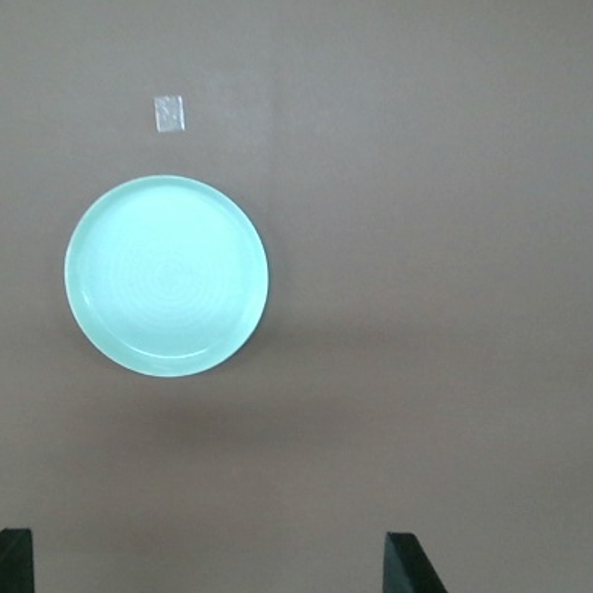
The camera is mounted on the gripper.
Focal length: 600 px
how wide the plate is? Measure in metres. 0.187 m, roughly.
What depth would a depth sensor at the camera report for the plate? Measure in metres. 0.554 m.
